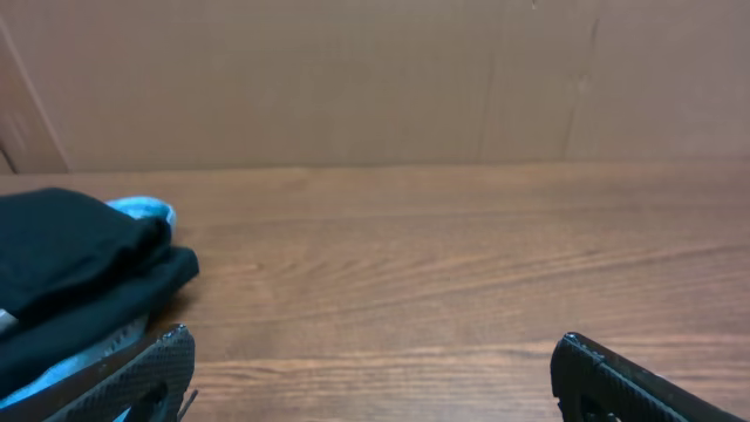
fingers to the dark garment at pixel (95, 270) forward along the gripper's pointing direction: 13.8 centimetres
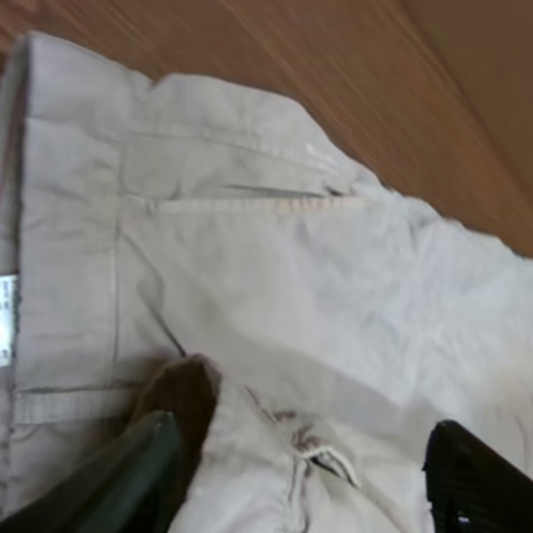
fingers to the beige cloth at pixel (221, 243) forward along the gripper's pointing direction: 17.1 centimetres
